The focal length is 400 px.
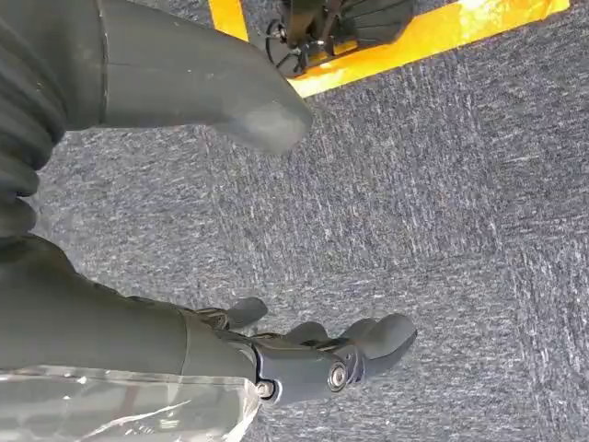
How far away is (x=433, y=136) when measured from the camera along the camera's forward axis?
0.596 meters

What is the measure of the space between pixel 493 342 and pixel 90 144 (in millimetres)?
885

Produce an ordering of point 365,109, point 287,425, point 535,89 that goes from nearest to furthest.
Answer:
1. point 535,89
2. point 365,109
3. point 287,425

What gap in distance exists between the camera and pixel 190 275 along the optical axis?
83.7cm

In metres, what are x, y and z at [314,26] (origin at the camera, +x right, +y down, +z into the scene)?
(0.029, -0.280, 0.572)

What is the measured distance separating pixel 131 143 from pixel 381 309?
23.79 inches

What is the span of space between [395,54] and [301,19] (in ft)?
0.556

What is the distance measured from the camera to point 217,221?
78.6 centimetres

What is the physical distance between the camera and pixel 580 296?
54.9 cm

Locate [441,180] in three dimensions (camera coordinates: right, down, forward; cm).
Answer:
(22.5, -6.1, 60.2)

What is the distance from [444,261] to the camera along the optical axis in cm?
62.1

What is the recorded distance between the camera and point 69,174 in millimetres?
932

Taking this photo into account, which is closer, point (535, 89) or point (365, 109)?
point (535, 89)

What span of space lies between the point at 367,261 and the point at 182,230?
38.8 centimetres

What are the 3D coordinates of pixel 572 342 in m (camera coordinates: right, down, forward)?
(0.410, 0.178, 0.563)

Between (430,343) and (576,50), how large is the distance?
47.4cm

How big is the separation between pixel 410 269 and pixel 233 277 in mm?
347

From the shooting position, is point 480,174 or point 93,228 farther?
point 93,228

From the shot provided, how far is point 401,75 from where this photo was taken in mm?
600

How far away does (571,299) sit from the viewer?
55.4 cm

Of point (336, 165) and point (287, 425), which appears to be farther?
point (287, 425)

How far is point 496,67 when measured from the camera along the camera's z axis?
1.789 feet

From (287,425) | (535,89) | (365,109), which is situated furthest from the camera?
(287,425)
